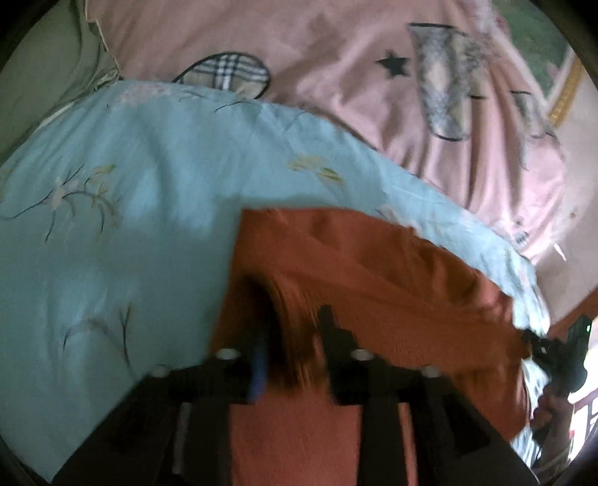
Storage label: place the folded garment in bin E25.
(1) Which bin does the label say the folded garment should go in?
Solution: The label says it should go in bin E25.
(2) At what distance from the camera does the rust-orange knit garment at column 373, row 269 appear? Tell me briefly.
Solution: It's 7.6 in away.
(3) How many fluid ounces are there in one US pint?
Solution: There are 16 US fluid ounces in one US pint.
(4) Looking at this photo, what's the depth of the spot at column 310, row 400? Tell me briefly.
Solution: About 4.2 in from the camera.
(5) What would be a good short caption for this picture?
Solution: Robot grippers handling clothing on a bed
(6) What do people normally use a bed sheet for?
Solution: A bed sheet is normally used to cover a mattress so there is a clean, soft surface to sleep on.
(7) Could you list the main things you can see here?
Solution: I can see a rust-coloured garment, a light blue floral sheet, pink fabric with patches, a green fabric item at the upper left, and black grippers.
